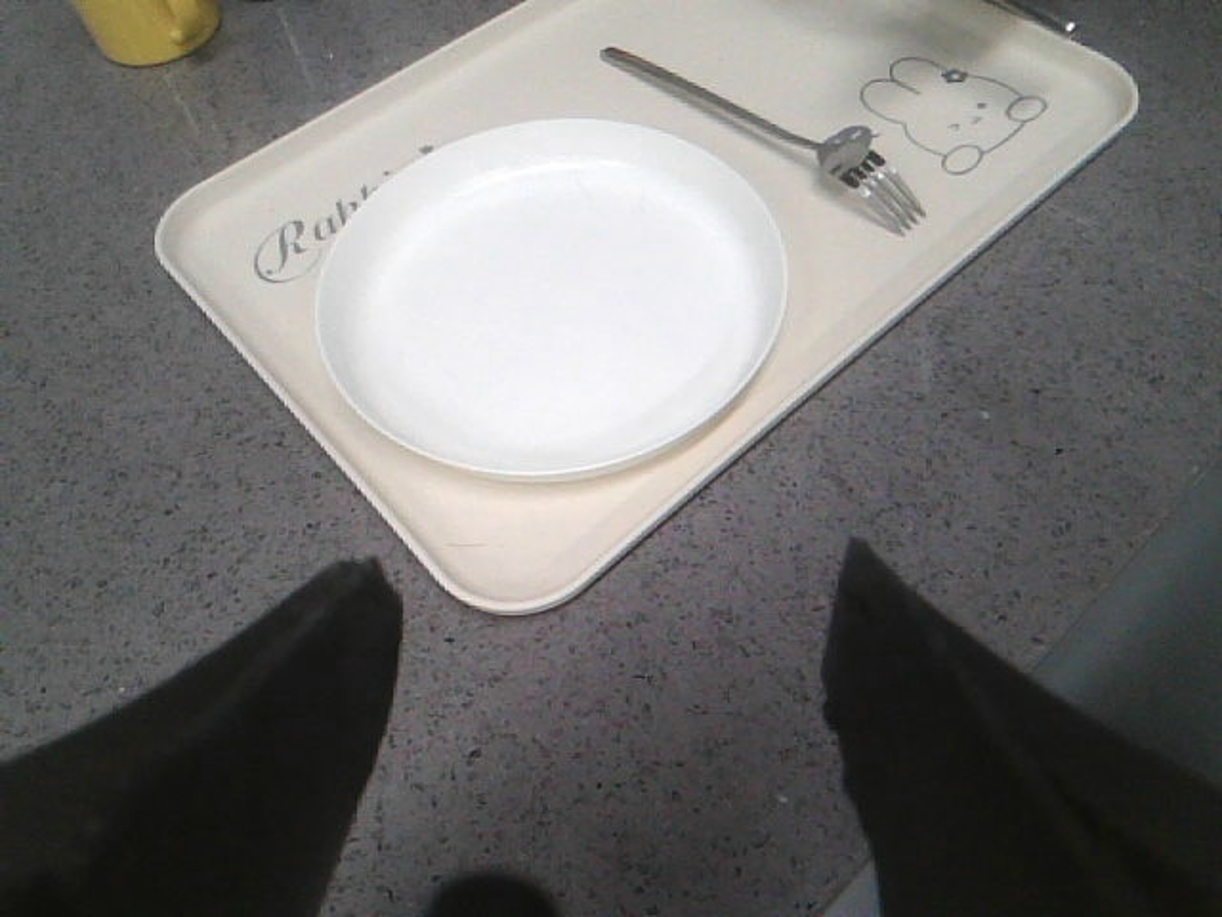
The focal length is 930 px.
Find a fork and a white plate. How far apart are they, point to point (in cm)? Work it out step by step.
Fork: at (860, 167), depth ≈ 39.7 cm
White plate: at (554, 297), depth ≈ 38.1 cm
Gap in the image plane ≈ 14.0 cm
Depth gap = 39.7 − 38.1 = 1.6 cm
Straight-line distance = √(gap in the image plane² + depth gap²) = √(14.0² + 1.6²) = 14.1 cm
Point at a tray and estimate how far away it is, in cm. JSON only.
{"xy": [986, 106], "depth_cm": 43.2}
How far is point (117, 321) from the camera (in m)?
0.396
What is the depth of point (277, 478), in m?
0.346
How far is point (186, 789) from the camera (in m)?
0.073
